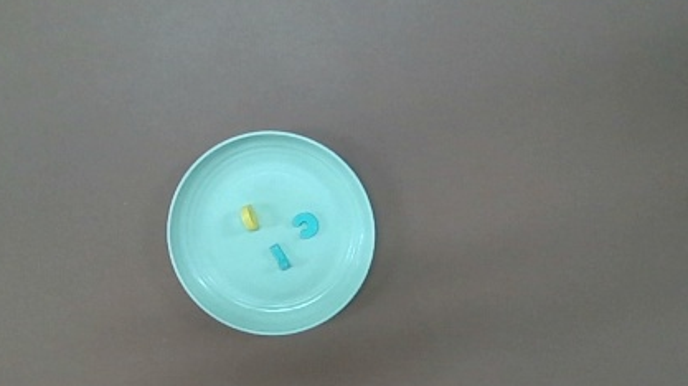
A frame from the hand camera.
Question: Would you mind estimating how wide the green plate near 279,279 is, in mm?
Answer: 197 millimetres

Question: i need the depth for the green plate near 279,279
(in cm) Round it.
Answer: 64 centimetres

